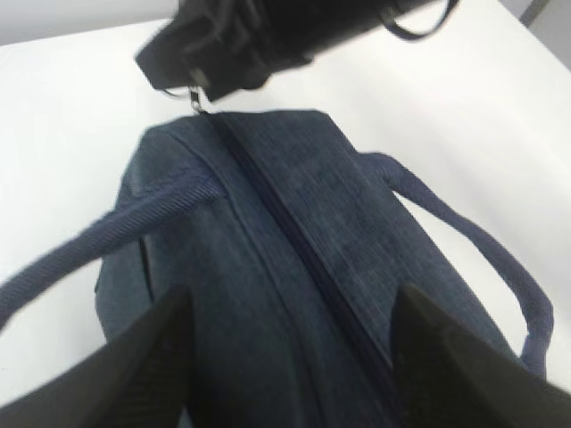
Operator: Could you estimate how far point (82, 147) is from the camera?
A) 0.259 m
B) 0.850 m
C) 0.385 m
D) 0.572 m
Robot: C)
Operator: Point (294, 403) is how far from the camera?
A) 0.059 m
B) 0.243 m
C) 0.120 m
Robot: C)
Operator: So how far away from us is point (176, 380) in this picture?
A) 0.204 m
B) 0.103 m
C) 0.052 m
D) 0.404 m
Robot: B)
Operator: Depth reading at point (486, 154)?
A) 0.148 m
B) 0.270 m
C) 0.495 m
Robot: C)
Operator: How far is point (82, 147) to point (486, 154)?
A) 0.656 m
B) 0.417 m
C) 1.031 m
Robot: B)
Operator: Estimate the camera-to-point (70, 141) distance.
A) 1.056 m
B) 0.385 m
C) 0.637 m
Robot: B)
